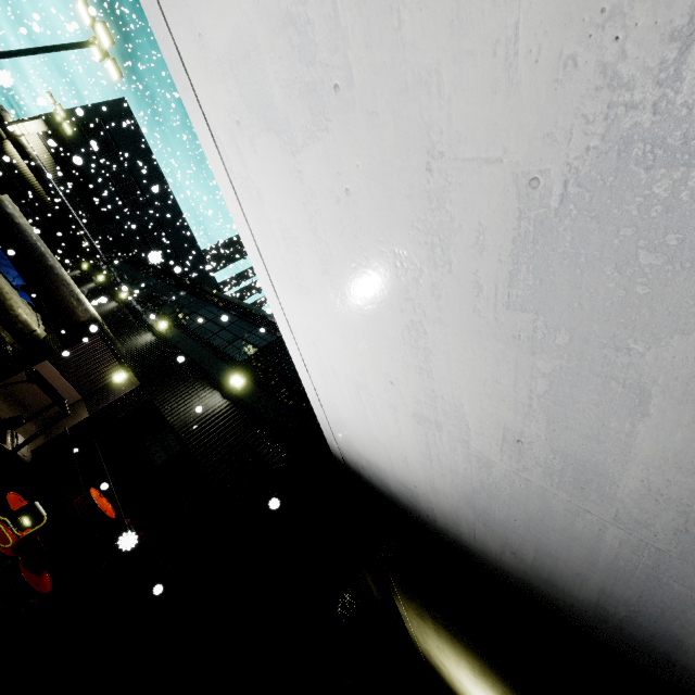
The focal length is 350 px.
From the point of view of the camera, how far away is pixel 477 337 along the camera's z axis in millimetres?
1935

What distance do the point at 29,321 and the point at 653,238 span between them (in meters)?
19.2

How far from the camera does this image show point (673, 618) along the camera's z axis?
205 centimetres

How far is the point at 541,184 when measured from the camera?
1.29 metres

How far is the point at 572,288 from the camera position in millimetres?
1421

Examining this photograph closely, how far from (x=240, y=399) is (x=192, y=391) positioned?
166 cm

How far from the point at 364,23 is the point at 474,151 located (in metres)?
0.70

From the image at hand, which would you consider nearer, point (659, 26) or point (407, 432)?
point (659, 26)

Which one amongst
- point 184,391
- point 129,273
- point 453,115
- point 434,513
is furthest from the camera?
point 129,273

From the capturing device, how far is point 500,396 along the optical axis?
2.06 m

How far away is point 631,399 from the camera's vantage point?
4.93 feet

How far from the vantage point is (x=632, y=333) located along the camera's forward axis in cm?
136

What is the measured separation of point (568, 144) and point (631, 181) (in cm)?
23

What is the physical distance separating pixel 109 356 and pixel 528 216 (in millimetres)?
16955

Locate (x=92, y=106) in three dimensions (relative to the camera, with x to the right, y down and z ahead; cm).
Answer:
(-1982, -1872, 2705)

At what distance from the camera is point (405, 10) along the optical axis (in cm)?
130

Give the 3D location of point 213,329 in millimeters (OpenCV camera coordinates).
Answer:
(-4652, -622, 12055)

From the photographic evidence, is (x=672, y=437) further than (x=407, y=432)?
No

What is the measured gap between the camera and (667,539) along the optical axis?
5.82 feet

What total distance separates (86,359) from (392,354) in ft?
51.6

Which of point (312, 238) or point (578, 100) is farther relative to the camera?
point (312, 238)

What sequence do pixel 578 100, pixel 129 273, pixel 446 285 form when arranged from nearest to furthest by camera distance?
pixel 578 100 < pixel 446 285 < pixel 129 273

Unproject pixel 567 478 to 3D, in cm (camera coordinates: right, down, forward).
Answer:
(129, 77, 204)
